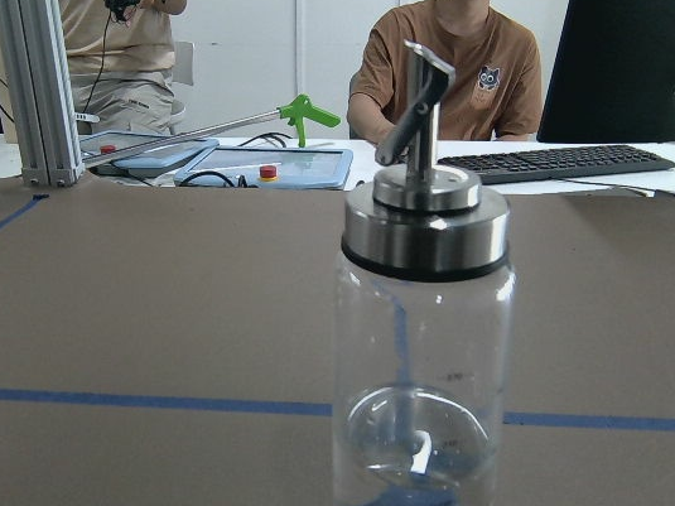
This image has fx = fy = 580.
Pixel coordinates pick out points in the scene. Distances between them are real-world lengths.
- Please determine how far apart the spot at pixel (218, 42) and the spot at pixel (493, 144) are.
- ~61.4 inches
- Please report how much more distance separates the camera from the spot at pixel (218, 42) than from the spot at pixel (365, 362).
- ~90.0 inches
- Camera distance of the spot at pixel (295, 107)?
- ~48.2 inches
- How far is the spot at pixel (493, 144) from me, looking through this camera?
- ~53.1 inches
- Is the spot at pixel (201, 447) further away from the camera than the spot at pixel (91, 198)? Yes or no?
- No
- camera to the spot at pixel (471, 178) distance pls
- ~7.0 inches
